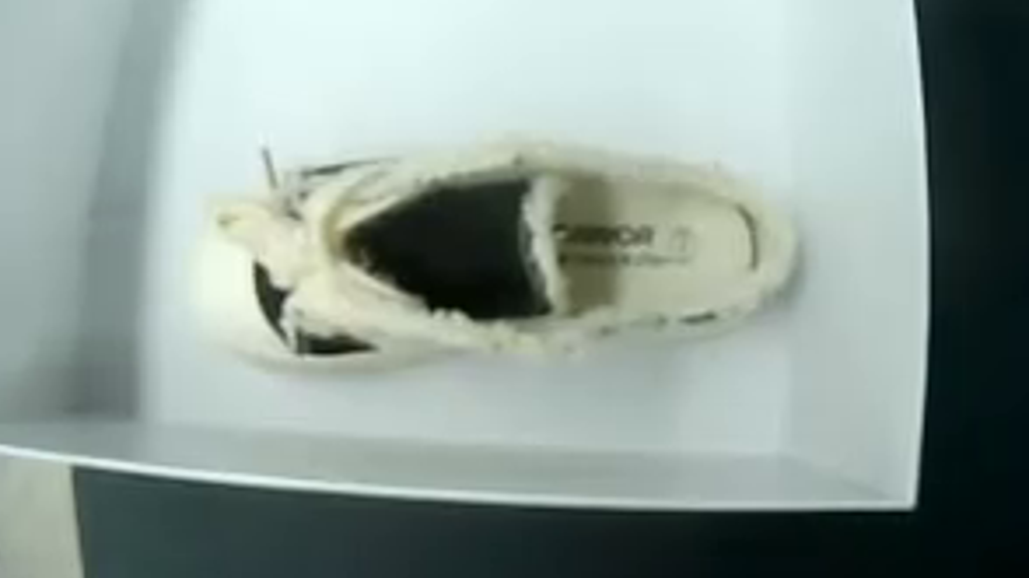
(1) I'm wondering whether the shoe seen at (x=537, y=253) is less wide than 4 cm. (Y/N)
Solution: N
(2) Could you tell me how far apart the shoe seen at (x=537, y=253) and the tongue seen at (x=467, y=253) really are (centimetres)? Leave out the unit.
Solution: 3.4
